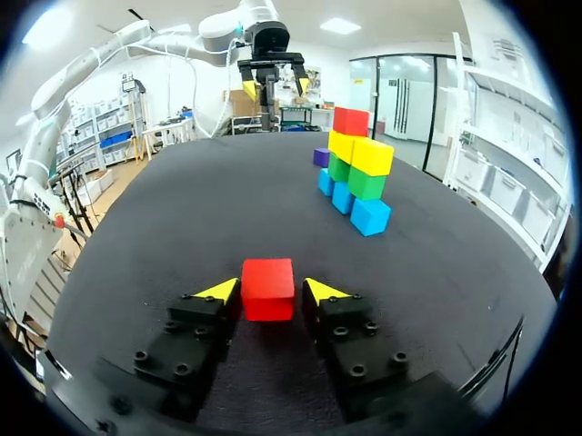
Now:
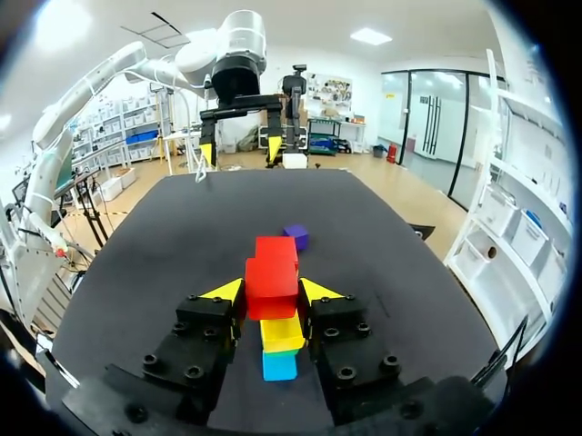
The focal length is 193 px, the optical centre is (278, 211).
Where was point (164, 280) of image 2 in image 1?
[216, 193]
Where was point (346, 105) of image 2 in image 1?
[315, 93]
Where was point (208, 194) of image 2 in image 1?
[225, 146]
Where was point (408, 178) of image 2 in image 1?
hidden
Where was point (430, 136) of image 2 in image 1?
[400, 117]
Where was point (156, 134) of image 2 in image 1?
[130, 135]
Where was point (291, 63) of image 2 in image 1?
hidden
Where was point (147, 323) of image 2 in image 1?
[212, 226]
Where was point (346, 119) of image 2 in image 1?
[317, 106]
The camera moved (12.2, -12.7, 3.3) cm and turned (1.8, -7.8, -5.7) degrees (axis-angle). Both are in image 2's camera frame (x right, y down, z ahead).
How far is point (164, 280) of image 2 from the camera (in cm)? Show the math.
Match in image 1: (216, 193)
Lens distortion: too large to triangulate
Estimated depth: about 23.6 cm
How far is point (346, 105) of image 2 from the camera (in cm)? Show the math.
Match in image 1: (315, 93)
Lens distortion: too large to triangulate
Estimated depth: about 397.8 cm
